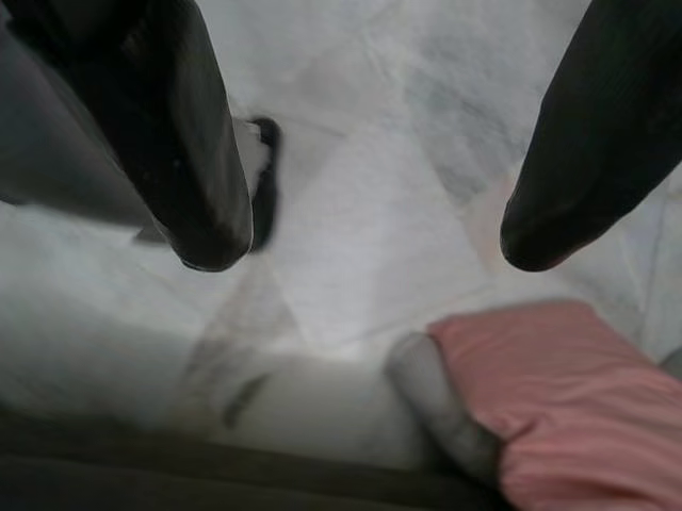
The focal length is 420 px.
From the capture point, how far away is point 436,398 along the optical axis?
56.4 cm

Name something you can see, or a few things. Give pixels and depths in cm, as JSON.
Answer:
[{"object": "marble floor", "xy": [362, 256], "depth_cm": 62.9}]

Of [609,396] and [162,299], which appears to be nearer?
[609,396]

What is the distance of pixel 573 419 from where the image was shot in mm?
447

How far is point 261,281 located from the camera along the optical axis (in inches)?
24.32

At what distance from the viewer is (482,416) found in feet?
1.61

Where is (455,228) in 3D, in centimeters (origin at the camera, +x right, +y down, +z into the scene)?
(17.5, -4.7, 64.3)

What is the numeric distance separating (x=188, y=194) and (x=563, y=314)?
2.101ft

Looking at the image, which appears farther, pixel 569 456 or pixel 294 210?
pixel 294 210

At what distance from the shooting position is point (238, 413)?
621 mm

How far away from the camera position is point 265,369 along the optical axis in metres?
0.62

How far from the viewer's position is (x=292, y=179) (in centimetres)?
61.5

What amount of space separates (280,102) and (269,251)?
0.22 m

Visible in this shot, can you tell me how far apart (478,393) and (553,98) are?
1.584 feet

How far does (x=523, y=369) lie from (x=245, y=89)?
1.743ft

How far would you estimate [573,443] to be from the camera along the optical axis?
439 mm

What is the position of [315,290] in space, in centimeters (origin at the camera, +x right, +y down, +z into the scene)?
(-3.7, 4.6, 62.5)
